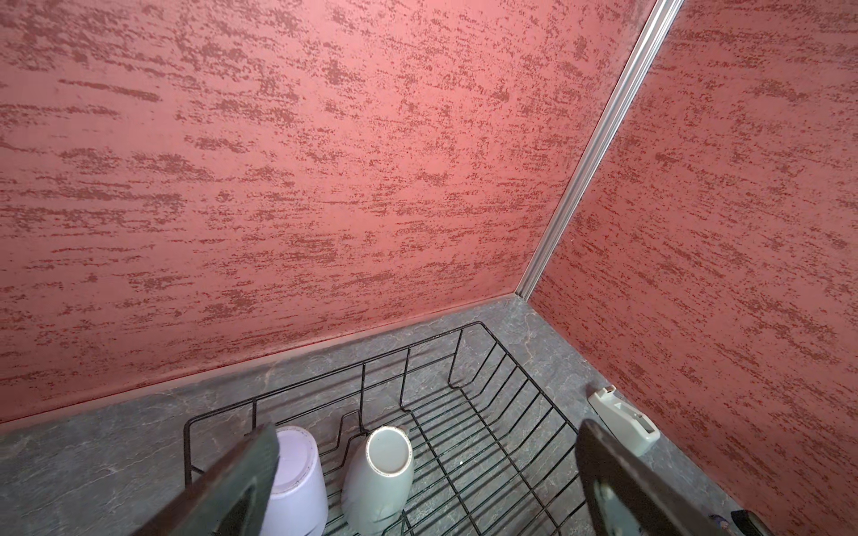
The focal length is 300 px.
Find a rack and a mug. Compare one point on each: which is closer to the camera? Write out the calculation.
Rack: at (448, 387), depth ~ 58.3 cm
Mug: at (380, 475), depth ~ 31.2 cm
Compare the depths: 31.2 < 58.3
Closer: mug
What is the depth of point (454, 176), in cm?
54.8
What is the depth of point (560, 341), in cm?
78.4
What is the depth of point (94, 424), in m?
0.390
